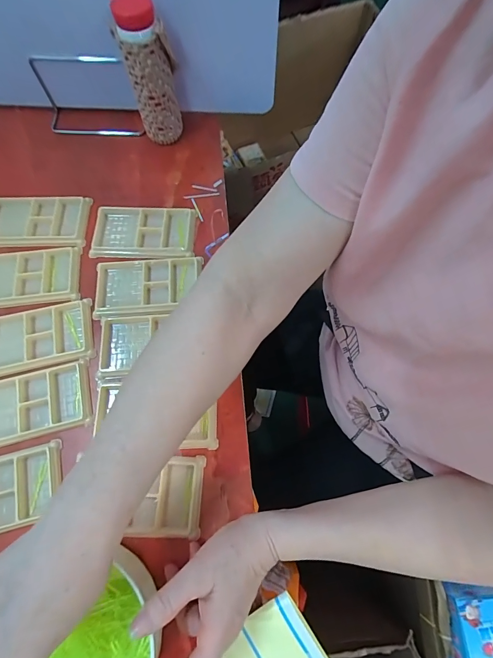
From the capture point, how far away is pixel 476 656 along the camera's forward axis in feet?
1.56

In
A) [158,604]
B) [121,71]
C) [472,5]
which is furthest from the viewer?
[121,71]

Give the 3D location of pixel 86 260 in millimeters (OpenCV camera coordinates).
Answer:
(-215, -89, 468)

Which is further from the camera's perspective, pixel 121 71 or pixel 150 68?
pixel 121 71

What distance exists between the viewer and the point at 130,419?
240 millimetres

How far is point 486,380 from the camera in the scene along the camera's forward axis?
21.2 cm

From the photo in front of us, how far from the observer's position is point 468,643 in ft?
1.60

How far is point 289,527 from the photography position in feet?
0.92

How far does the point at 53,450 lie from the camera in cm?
36.0

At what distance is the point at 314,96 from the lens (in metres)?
1.09

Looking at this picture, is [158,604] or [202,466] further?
[202,466]

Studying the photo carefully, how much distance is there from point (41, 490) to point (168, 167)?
0.46 meters

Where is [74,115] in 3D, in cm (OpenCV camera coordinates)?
(-27.2, -33.7, 56.9)

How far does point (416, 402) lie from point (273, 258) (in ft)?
0.57

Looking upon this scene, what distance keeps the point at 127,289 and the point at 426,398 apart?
1.219 ft

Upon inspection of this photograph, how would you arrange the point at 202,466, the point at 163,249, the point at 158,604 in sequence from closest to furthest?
the point at 158,604
the point at 202,466
the point at 163,249

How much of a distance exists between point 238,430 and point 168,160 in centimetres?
42.3

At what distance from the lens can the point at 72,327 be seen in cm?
42.5

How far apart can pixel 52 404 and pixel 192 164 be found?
0.40m

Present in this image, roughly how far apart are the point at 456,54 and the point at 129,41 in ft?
1.36

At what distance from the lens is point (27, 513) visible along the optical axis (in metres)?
0.34

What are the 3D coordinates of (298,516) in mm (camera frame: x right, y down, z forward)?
(48, 173, 291)

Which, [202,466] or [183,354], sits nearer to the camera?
[183,354]
